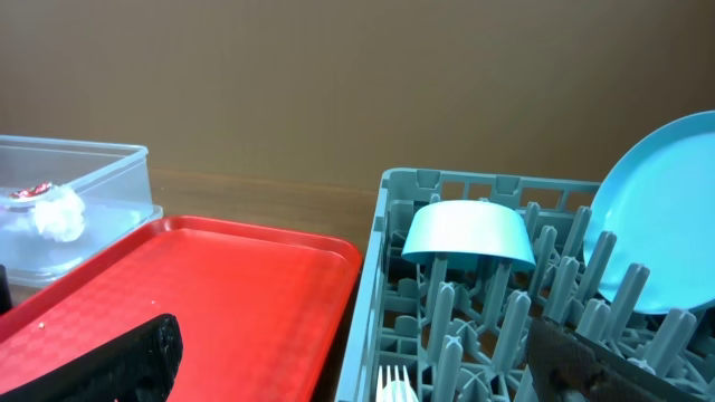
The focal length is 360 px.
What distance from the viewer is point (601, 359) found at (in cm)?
6.9

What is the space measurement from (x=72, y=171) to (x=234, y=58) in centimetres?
29.9

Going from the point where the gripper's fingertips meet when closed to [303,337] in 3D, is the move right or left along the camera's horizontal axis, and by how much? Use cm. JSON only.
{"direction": "left", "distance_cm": 4.7}

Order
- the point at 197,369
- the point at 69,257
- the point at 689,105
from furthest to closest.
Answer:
the point at 689,105 > the point at 69,257 > the point at 197,369

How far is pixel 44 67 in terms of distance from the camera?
2.208 feet

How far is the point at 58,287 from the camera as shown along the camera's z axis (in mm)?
370

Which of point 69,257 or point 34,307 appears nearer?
point 34,307

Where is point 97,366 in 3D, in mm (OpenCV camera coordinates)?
(-46, 30, 65)

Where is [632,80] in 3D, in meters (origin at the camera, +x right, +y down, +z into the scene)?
(0.370, -0.158, 0.477)

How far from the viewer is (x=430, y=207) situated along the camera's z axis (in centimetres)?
33.7

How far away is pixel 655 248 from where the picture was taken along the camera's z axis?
33.3 cm

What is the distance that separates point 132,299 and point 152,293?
0.019m

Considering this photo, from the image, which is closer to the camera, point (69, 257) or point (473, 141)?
point (69, 257)

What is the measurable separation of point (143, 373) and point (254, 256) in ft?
1.242

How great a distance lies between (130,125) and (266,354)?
576mm

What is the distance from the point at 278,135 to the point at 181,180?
7.99 inches

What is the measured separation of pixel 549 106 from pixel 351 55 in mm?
296

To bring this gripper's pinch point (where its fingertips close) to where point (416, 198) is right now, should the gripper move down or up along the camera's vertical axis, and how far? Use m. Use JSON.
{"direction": "up", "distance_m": 0.037}

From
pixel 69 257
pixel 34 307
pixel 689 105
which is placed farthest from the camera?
pixel 689 105

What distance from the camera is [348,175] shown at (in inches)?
24.55

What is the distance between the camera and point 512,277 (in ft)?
1.328

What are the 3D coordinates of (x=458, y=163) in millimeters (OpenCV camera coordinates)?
(165, -57, 573)

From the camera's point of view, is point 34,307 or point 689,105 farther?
point 689,105

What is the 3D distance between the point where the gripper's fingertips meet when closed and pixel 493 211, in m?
0.246

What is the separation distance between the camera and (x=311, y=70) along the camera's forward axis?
0.568m

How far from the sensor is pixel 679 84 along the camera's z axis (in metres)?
0.466

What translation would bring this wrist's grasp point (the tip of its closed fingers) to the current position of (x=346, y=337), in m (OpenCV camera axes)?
(-0.006, 0.093, 0.241)
